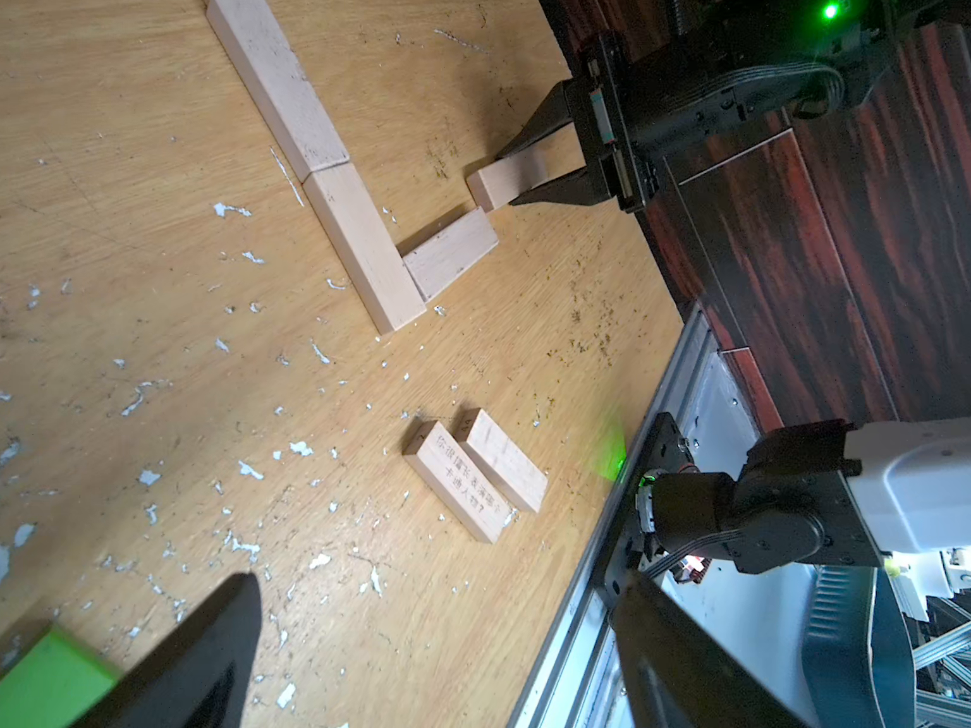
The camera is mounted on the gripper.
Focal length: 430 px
How much does the wrist need to advance for the fingertips to be even with the green block near column 58, row 679? (Unit: metres)
Answer:
0.011
How much does the wrist need to advance for the fingertips to be even with the pale block near column 433, row 455? (Unit: metres)
Answer:
0.125
How much does the wrist need to advance for the fingertips to be even with the plank near column 450, row 252? (Unit: metres)
Answer:
0.214
Is the plank near column 450, row 252 to your left, gripper-wise?
Answer:
No
